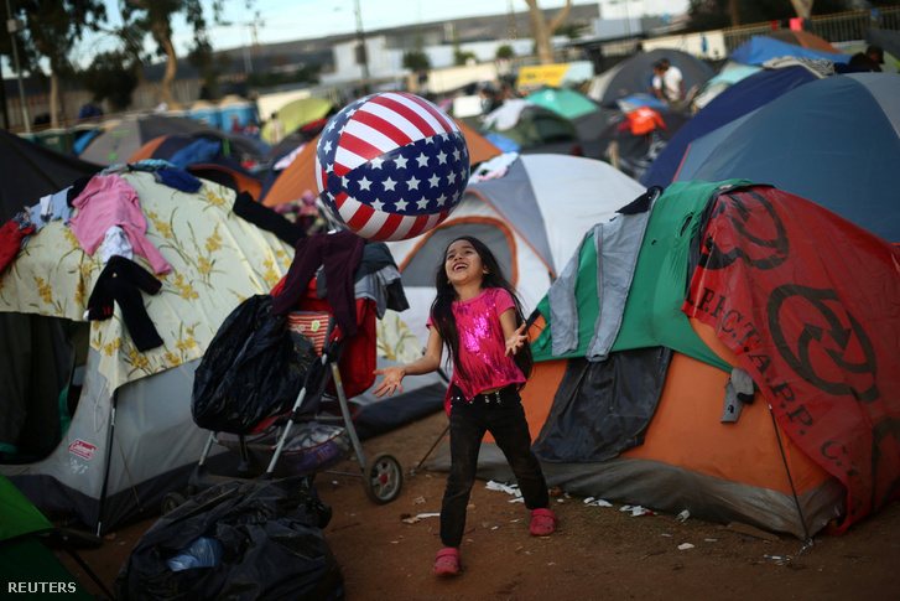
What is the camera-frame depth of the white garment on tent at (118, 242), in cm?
543.8
